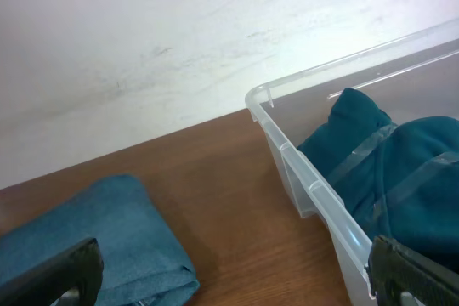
the container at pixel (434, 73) vertical offset from gripper line, gripper frame: Up 0.5 inches.
jaw tips to the blue cloth at pixel (110, 213) forward along the gripper's pointing direction: 7.7 inches.
required lateral move for the container: Right.
the blue cloth at pixel (110, 213) L-R distance from jaws: Left 6.1 inches.
the container along-axis offset from the jaw tips: 11.0 inches.
